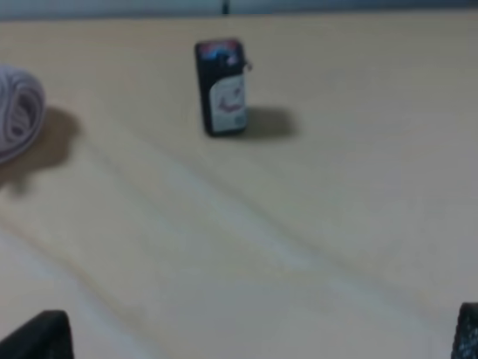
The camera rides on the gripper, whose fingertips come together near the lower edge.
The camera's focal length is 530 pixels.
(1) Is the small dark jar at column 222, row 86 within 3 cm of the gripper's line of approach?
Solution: yes
